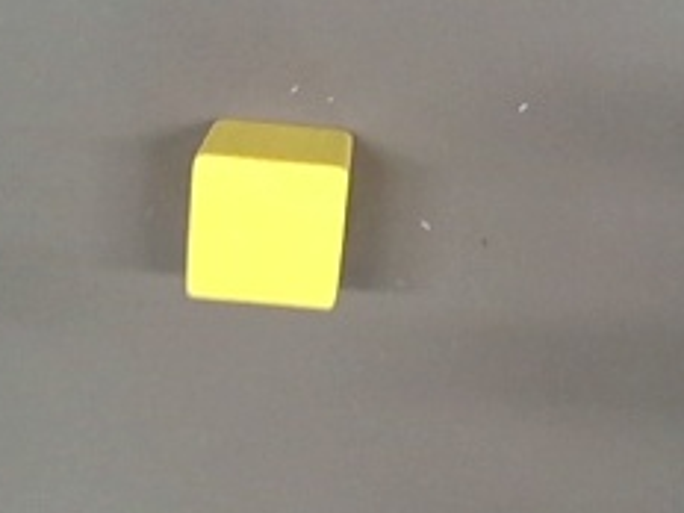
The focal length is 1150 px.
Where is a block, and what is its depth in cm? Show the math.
Position in the image: (266, 216)
Endpoints: (186, 206), (350, 222)
Size in the image = √((350 - 186)² + (222 - 206)²) = 165 px
Physical size ≈ 5.3 cm
Depth = focal length · physical size / size in the image = 1150 · 5.3 / 165 = 36.9 cm
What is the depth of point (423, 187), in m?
0.415
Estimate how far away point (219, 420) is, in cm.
44.7
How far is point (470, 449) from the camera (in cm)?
45.1
